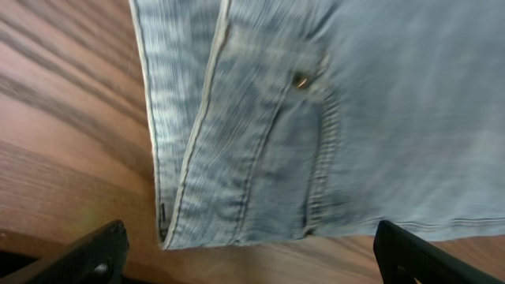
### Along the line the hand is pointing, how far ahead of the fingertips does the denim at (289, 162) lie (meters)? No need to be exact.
~0.07 m

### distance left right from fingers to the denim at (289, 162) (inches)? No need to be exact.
right by 1 in

